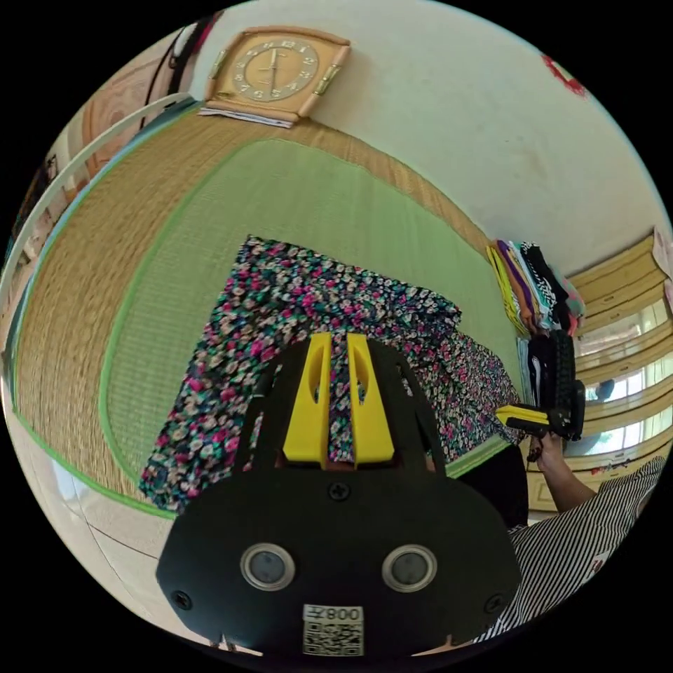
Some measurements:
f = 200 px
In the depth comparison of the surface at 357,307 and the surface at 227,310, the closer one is the surface at 227,310.
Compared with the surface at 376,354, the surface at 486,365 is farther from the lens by 291 mm.
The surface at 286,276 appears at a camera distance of 231 mm.
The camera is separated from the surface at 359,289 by 272 mm.
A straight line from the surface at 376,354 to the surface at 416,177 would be 793 mm long.
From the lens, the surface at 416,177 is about 537 mm away.
